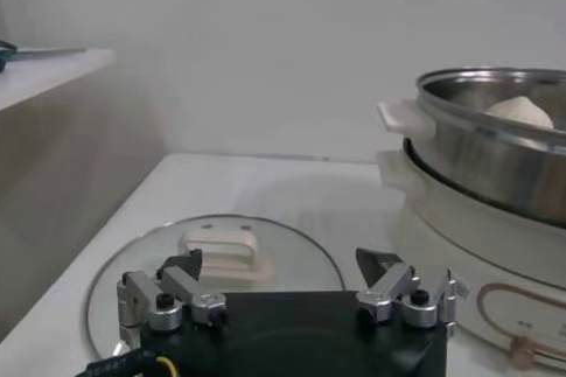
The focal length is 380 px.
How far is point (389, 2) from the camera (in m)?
0.637
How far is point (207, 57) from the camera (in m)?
0.708
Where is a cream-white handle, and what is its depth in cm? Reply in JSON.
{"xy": [405, 119], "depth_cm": 37.7}
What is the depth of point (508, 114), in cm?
43.3
